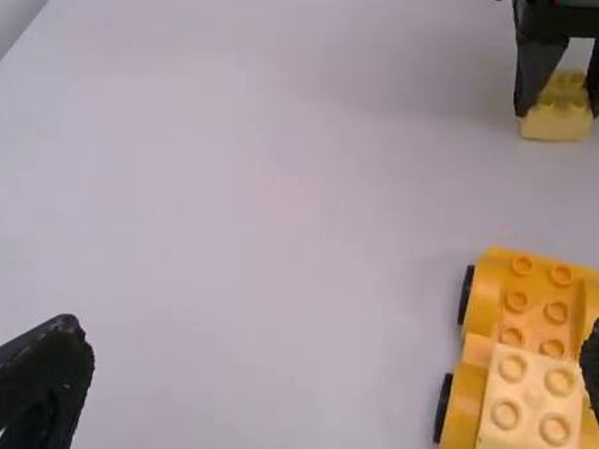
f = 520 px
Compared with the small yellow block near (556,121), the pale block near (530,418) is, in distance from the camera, closer.
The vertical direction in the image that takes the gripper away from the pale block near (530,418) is up.
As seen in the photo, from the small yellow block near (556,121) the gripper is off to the left.
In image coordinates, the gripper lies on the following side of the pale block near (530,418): left.
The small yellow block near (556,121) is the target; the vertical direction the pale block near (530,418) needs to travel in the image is up.
